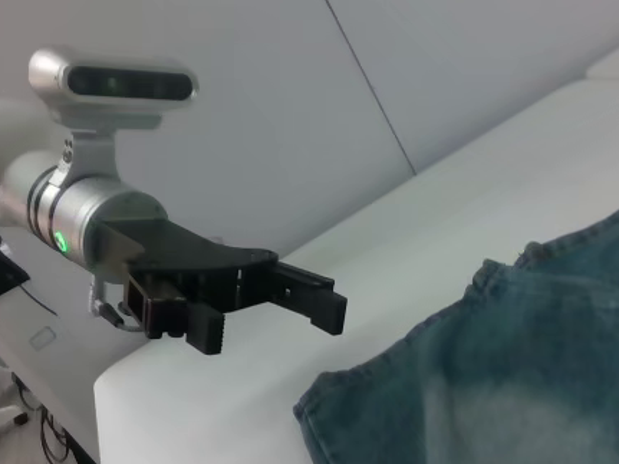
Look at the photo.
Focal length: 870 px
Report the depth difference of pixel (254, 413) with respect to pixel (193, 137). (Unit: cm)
-23.5 centimeters.
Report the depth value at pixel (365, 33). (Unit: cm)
88.3 centimeters.
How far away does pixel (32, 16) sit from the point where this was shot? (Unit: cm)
79.1 centimeters.
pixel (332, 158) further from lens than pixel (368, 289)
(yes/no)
Yes.
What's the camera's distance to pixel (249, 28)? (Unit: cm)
85.0 centimeters.
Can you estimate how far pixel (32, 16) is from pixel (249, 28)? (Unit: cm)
20.1 centimeters.
